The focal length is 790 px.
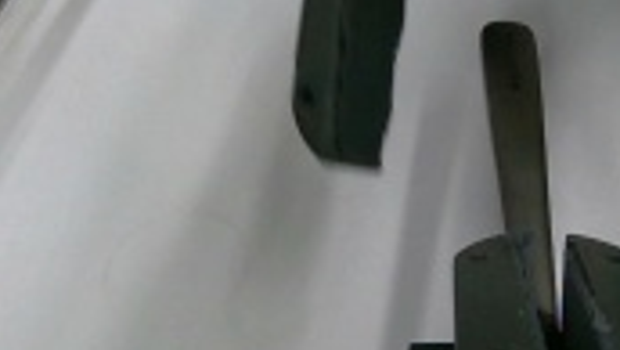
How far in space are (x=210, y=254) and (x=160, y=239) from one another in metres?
0.016

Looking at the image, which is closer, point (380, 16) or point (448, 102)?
point (380, 16)

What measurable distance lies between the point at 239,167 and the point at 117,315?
0.186 ft

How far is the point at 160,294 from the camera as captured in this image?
22.1 cm

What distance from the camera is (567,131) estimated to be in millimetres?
236

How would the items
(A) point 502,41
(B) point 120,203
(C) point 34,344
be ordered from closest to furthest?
(A) point 502,41 < (C) point 34,344 < (B) point 120,203

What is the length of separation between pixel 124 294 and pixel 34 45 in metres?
0.114

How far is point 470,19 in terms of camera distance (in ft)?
0.901

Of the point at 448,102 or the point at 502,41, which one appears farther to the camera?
the point at 448,102

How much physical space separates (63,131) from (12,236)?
0.040m

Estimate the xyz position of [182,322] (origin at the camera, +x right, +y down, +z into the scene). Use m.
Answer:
(-0.032, 0.039, 0.214)

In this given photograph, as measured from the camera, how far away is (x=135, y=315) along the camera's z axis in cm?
21.8

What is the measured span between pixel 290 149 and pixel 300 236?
3.3cm

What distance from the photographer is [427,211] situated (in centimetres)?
22.5

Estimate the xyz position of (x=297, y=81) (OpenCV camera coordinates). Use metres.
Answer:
(-0.001, -0.016, 0.144)

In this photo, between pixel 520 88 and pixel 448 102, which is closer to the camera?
pixel 520 88

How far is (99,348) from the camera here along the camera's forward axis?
0.698 ft

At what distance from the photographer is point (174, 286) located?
221 mm

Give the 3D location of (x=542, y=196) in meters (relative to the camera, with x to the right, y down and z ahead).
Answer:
(0.044, 0.004, 0.144)

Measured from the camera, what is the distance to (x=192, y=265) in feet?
0.739

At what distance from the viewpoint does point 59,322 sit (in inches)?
8.65

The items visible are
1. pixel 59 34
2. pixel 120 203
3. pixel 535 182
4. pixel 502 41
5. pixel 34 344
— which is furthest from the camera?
pixel 59 34
